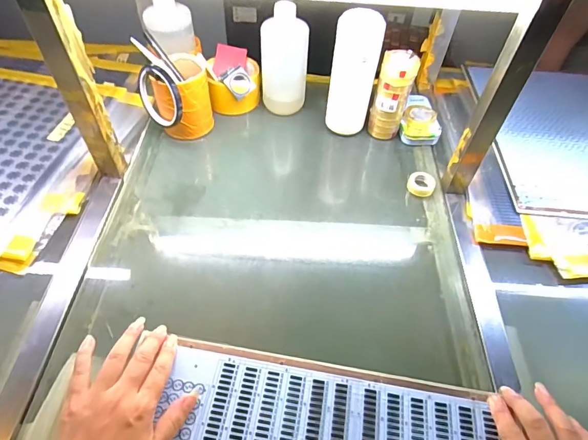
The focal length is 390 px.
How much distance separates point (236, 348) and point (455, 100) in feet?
1.833

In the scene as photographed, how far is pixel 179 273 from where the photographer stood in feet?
1.562

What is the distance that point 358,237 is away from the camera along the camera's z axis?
52.3 centimetres

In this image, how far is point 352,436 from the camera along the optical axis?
37.6cm

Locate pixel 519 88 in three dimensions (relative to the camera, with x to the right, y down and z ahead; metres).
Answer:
(0.251, -0.146, 0.438)

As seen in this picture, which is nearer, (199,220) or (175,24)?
(199,220)

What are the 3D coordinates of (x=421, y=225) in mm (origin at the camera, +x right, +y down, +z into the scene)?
(175, 7, 540)

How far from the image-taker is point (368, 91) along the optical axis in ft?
1.933

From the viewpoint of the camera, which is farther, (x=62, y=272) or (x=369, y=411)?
(x=62, y=272)

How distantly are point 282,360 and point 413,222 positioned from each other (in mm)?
260

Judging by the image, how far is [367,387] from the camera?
0.404m

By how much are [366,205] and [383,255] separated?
0.088 m

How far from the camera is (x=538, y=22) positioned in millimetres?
381

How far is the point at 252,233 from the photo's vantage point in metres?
0.520

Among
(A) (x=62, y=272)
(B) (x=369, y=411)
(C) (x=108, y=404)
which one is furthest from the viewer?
(A) (x=62, y=272)

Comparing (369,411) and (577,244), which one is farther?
(577,244)

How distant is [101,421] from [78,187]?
0.325 metres

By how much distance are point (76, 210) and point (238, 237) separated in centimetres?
21.8

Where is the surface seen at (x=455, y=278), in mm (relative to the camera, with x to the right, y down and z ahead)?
(201, 73, 490)

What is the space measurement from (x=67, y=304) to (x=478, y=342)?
0.465m

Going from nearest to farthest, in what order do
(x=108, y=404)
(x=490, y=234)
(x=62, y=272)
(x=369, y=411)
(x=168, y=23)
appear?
(x=108, y=404) < (x=369, y=411) < (x=62, y=272) < (x=490, y=234) < (x=168, y=23)

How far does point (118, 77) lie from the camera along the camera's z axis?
727 mm

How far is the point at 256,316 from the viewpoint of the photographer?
45.9cm
